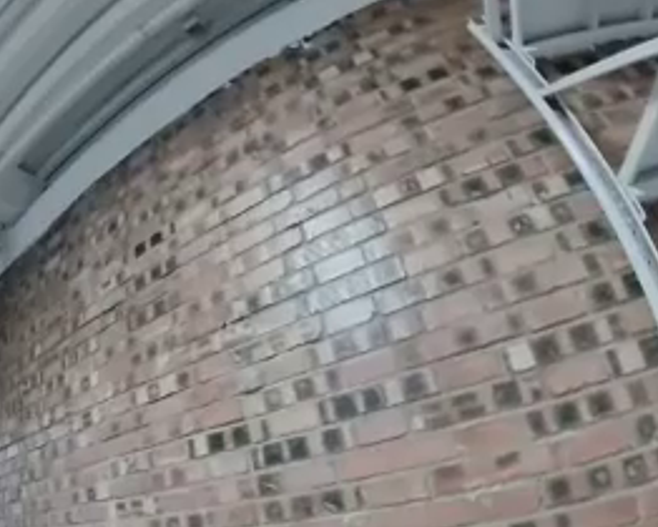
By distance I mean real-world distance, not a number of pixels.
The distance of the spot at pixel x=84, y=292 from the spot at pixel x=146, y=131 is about 0.671 m.
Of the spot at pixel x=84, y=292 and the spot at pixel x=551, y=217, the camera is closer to the spot at pixel x=551, y=217.
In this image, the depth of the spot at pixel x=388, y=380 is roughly 0.729 m.
